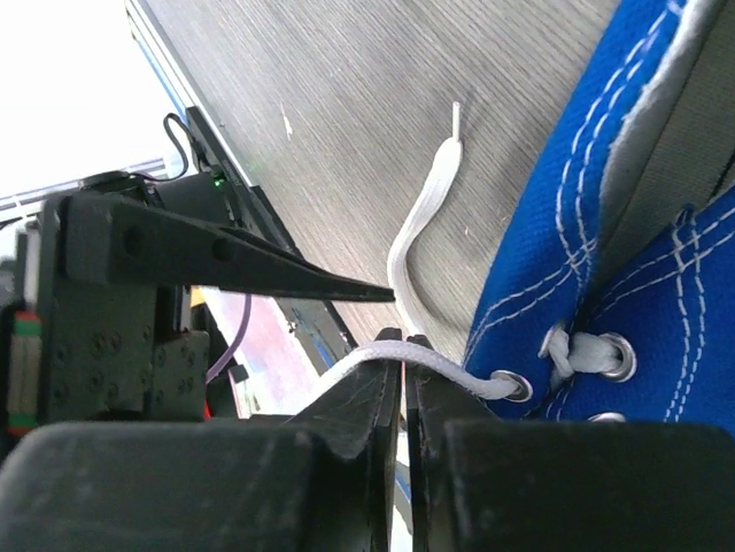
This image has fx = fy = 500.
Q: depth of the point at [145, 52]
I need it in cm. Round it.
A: 60 centimetres
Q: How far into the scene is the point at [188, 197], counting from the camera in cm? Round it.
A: 44 centimetres
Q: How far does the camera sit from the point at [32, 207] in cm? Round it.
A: 71 centimetres
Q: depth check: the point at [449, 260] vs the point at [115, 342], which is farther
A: The point at [449, 260]
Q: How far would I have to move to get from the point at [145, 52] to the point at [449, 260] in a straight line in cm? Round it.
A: 55 centimetres
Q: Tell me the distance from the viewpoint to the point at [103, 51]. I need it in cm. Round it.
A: 64 centimetres
